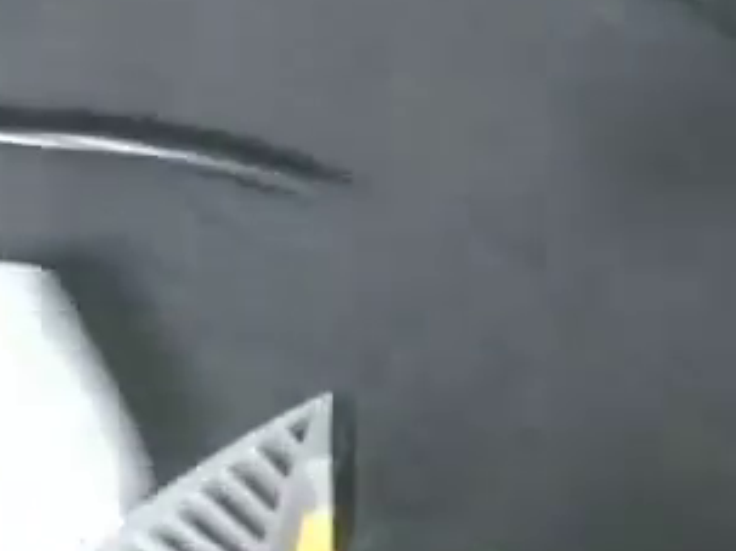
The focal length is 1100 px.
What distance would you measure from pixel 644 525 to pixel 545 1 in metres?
0.102

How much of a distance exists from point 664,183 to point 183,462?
0.099 meters

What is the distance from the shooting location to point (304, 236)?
183 millimetres

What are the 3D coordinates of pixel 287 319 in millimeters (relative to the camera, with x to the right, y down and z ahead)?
(-14, 8, 190)

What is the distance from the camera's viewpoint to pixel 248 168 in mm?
177

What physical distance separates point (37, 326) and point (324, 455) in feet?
0.283

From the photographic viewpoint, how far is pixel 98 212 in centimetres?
18.2

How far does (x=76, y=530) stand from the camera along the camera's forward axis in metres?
0.178

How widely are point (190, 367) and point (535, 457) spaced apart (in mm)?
64

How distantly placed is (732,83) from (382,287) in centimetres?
6.5

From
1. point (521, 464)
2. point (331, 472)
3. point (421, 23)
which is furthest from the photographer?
point (521, 464)

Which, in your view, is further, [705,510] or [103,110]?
[705,510]

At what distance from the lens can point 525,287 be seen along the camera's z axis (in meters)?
0.186

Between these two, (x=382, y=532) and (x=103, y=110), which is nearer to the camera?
(x=103, y=110)

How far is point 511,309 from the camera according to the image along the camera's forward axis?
18.8cm

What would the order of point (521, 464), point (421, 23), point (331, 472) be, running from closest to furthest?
1. point (331, 472)
2. point (421, 23)
3. point (521, 464)

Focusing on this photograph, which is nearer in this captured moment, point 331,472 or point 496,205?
point 331,472

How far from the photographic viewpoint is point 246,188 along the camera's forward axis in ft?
0.588

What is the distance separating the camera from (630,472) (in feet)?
0.665

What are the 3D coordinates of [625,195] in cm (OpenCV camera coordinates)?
(4.2, -1.3, 17.9)

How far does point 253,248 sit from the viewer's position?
0.184m

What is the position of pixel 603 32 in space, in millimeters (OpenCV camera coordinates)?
(36, -37, 167)

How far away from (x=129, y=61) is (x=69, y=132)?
1.5 centimetres
